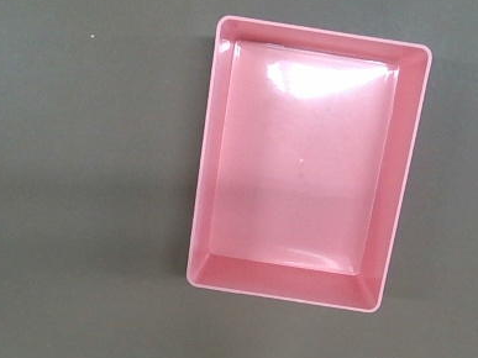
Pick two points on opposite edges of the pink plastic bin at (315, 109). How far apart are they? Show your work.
True size: about 32.6 cm
Edges: (285, 298), (326, 31)
Size in pixels = sqrt((326 - 285)^2 + (298 - 31)^2) = 270 px
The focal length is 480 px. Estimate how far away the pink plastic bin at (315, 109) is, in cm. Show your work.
Distance = focal length * true size / size in pixels = 480 * 32.6 / 270 = 58.0 cm
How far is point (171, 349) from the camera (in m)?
0.718
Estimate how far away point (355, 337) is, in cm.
70.4
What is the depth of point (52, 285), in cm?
70.4
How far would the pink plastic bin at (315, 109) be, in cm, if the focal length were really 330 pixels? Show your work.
Distance = focal length * true size / size in pixels = 330 * 32.6 / 270 = 39.8 cm
